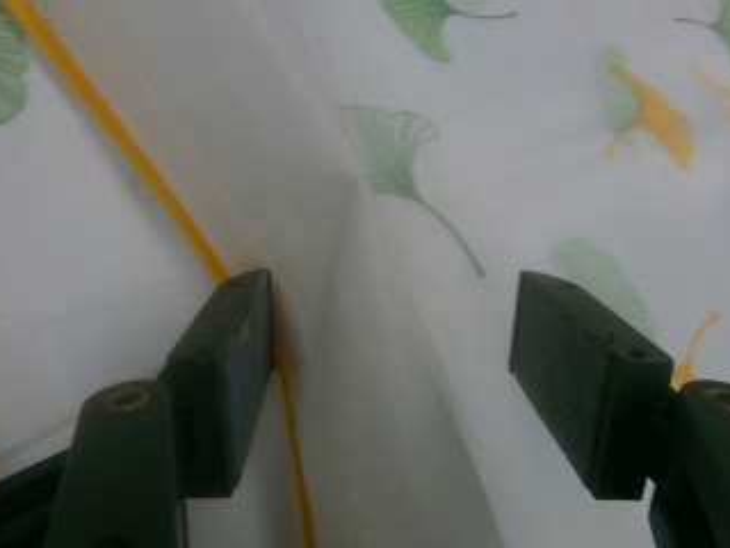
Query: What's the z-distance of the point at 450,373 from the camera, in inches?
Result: 5.3
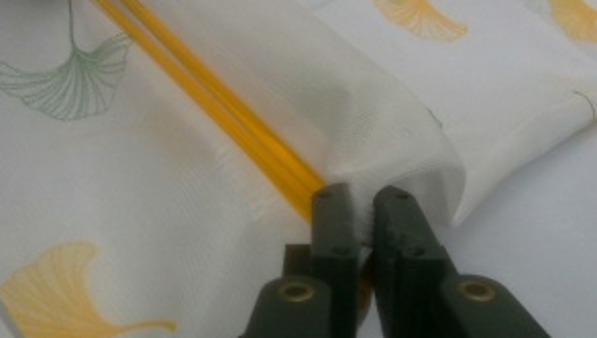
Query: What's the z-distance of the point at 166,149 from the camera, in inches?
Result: 6.3
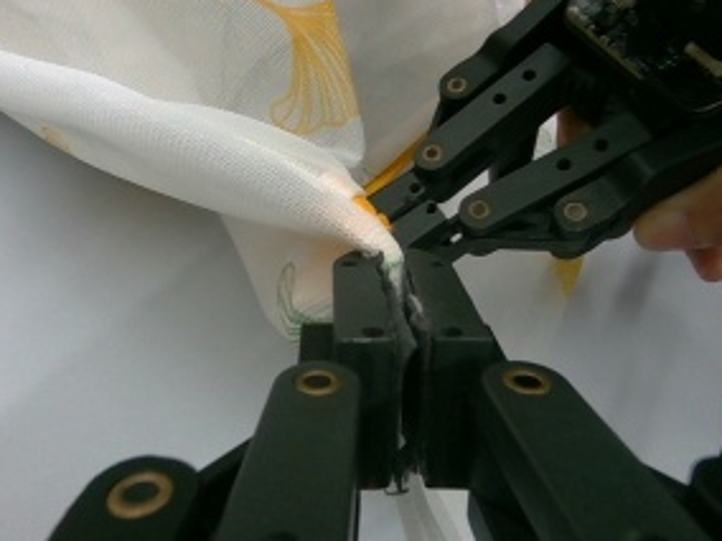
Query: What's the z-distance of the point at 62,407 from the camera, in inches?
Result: 6.6
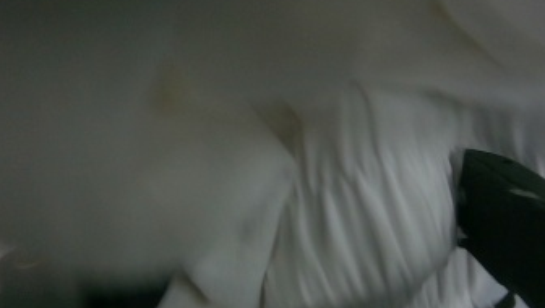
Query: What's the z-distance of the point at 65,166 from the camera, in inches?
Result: 4.7
